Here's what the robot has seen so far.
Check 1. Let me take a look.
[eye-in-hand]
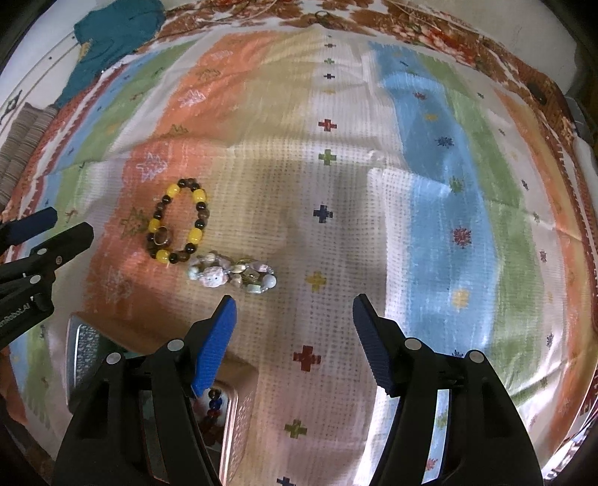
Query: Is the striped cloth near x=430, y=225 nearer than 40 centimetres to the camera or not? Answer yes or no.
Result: Yes.
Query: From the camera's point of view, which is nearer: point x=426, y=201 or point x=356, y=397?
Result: point x=356, y=397
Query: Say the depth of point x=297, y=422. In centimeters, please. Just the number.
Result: 13.1
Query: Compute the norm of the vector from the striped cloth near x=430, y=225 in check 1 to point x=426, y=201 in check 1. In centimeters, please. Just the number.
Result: 2.5
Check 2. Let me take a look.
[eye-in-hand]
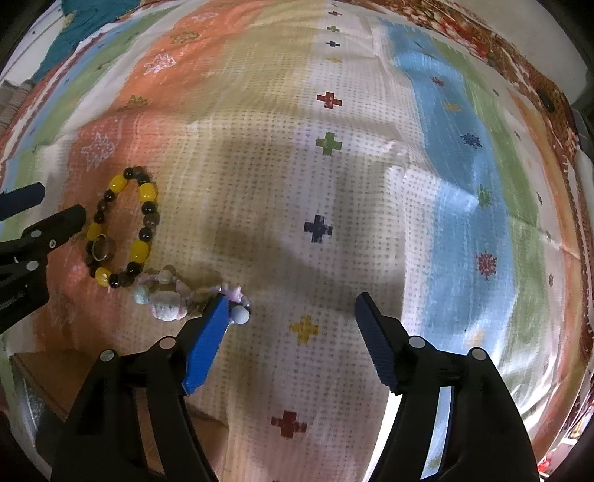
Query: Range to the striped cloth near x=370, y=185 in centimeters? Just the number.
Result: 13.4
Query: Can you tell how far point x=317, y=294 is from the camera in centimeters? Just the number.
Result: 12.1
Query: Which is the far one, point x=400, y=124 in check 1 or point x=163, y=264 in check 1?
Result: point x=400, y=124 in check 1
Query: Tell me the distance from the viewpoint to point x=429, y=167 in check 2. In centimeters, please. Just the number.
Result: 14.0
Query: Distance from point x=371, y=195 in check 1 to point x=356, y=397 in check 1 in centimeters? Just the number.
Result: 16.2
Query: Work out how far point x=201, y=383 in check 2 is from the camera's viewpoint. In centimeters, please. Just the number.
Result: 7.0
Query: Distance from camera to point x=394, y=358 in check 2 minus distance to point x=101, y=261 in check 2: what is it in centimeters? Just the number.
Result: -4.8
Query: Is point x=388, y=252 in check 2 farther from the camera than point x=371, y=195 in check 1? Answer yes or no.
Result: No.
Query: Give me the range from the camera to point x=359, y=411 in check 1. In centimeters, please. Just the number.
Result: 12.9
